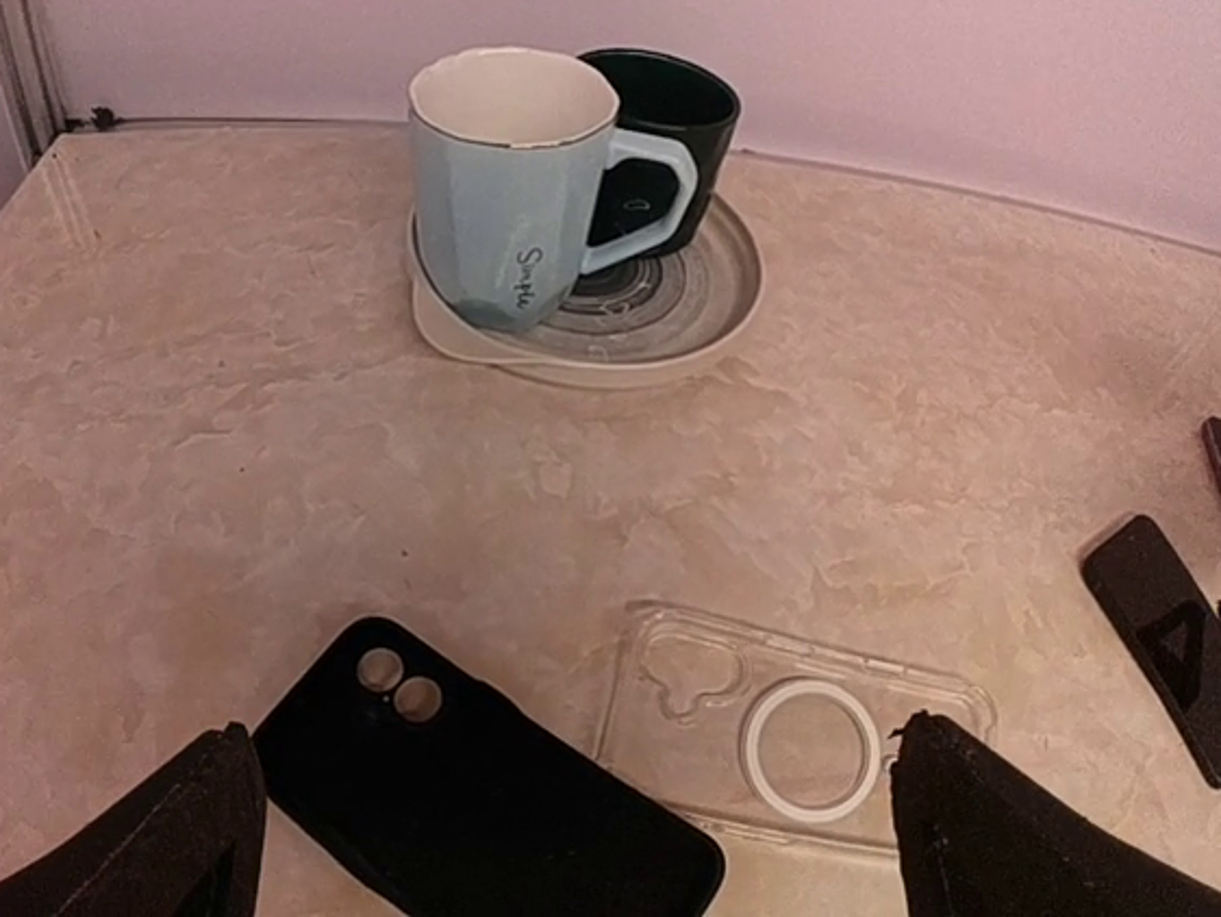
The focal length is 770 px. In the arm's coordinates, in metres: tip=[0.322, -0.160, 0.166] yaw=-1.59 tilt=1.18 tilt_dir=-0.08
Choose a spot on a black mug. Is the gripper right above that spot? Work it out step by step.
Black mug: at (672, 96)
Going straight down, the gripper lands at: (506, 878)
Gap right in the picture ≈ 0.071 m
Gap up in the picture ≈ 0.359 m
Picture right, in the arm's axes = (cos(yaw), sin(yaw)) = (cos(-1.59), sin(-1.59)) = (-0.019, -1.000)
Picture up, in the arm's axes = (-sin(yaw), cos(yaw)) = (1.000, -0.019)
Move = gap right × picture right + gap up × picture up = 0.071 × (-0.019, -1.000) + 0.359 × (1.000, -0.019) = (0.358, -0.078) m
Goal = tip + move = (0.322, -0.160) + (0.358, -0.078) = (0.680, -0.238) m
Length of the move = √(0.358² + (-0.078)²) = 0.366 m
Lined up (within 0.02 m)? 0.366 ≥ 0.02, so no
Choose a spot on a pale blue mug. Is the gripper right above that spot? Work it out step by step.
Pale blue mug: at (526, 255)
Going straight down, the gripper lands at: (506, 878)
Gap right in the picture ≈ -0.003 m
Gap up in the picture ≈ 0.220 m
Picture right, in the arm's axes = (cos(yaw), sin(yaw)) = (cos(-1.59), sin(-1.59)) = (-0.019, -1.000)
Picture up, in the arm's axes = (-sin(yaw), cos(yaw)) = (1.000, -0.019)
Move = gap right × picture right + gap up × picture up = -0.003 × (-0.019, -1.000) + 0.220 × (1.000, -0.019) = (0.220, -0.001) m
Goal = tip + move = (0.322, -0.160) + (0.220, -0.001) = (0.542, -0.161) m
Length of the move = √(0.220² + (-0.001)²) = 0.220 m
Lined up (within 0.02 m)? 0.220 ≥ 0.02, so no
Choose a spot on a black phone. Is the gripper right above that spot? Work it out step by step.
Black phone: at (1159, 611)
Going straight down, the gripper lands at: (506, 878)
Gap right in the picture ≈ 0.318 m
Gap up in the picture ≈ 0.086 m
Picture right, in the arm's axes = (cos(yaw), sin(yaw)) = (cos(-1.59), sin(-1.59)) = (-0.019, -1.000)
Picture up, in the arm's axes = (-sin(yaw), cos(yaw)) = (1.000, -0.019)
Move = gap right × picture right + gap up × picture up = 0.318 × (-0.019, -1.000) + 0.086 × (1.000, -0.019) = (0.080, -0.320) m
Goal = tip + move = (0.322, -0.160) + (0.080, -0.320) = (0.402, -0.480) m
Length of the move = √(0.080² + (-0.320)²) = 0.330 m
Lined up (within 0.02 m)? 0.330 ≥ 0.02, so no
